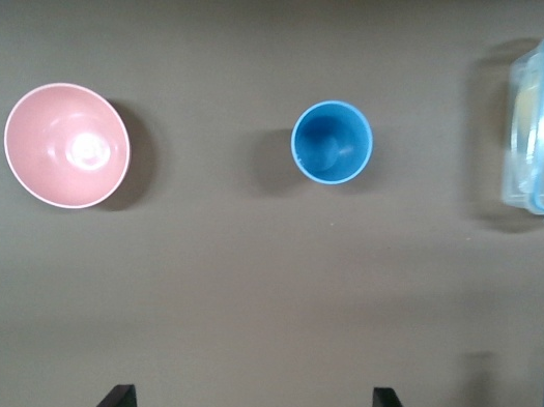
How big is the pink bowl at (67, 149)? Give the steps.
Physical size ≈ 13.5 cm
Edge pixels: (24, 187), (108, 103)
Size in pixels = sqrt((108 - 24)^2 + (187 - 103)^2) = 119 px
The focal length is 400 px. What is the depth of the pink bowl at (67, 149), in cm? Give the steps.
Distance = focal length * physical size / size in pixels = 400 * 13.5 / 119 = 45.4 cm
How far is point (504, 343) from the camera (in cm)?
57.8
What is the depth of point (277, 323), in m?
0.550
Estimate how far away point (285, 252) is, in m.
0.535
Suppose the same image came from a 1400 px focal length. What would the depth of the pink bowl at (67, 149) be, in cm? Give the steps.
Distance = focal length * physical size / size in pixels = 1400 * 13.5 / 119 = 158.8 cm
